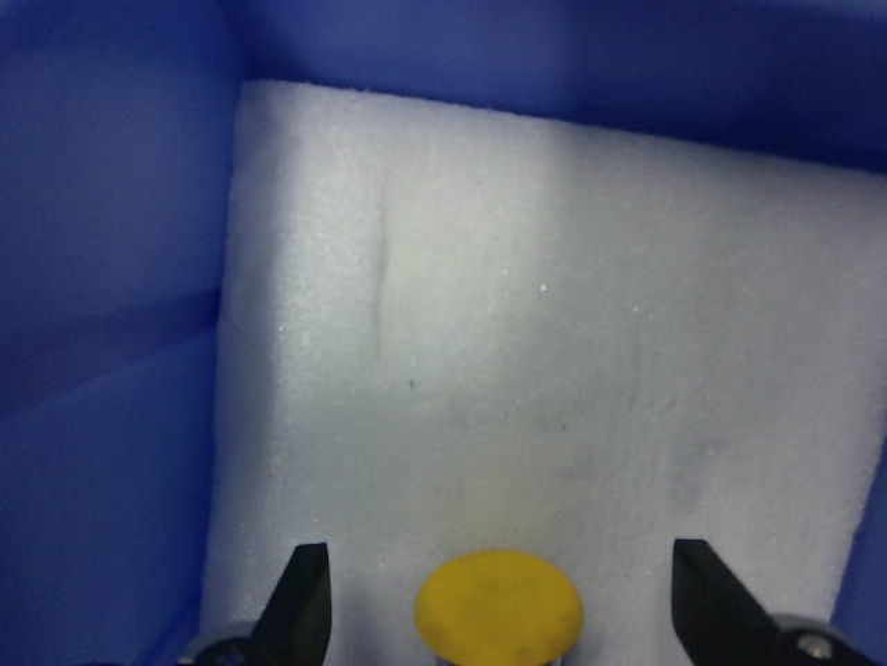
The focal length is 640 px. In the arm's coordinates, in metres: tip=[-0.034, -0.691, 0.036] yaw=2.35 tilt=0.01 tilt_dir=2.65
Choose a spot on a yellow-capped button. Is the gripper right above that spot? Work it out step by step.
Yellow-capped button: at (494, 607)
Where the gripper would land: (497, 566)
Error right in the image ≈ -0.002 m
Error up in the image ≈ -0.002 m
Image right, in the arm's axes = (cos(yaw), sin(yaw)) = (cos(2.35), sin(2.35)) = (-0.703, 0.711)
Image up, in the arm's axes = (-sin(yaw), cos(yaw)) = (-0.711, -0.703)
Move = error right × image right + error up × image up = -0.002 × (-0.703, 0.711) + (-0.002) × (-0.711, -0.703) = (0.003, 0.000) m
Target = tip + move = (-0.034, -0.691) + (0.003, 0.000) = (-0.031, -0.691) m
Length of the move = √(0.003² + 0.000²) = 0.003 m
Lined up (within 0.02 m)? 0.003 < 0.02, so yes
